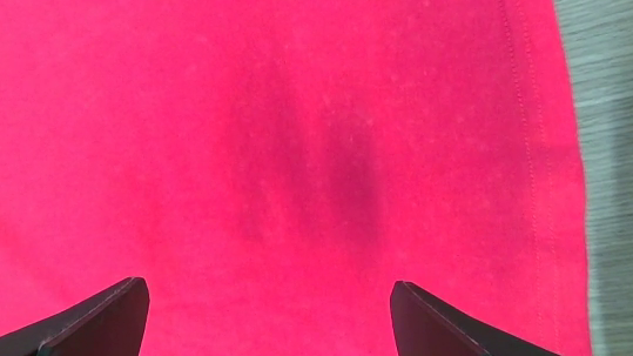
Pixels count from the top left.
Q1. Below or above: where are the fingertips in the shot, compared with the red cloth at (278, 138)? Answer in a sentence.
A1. In the shot, the fingertips are below the red cloth at (278, 138).

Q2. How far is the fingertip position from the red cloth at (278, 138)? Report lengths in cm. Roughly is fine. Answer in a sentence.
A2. Distance from the claw tips to the red cloth is estimated at 11 centimeters.

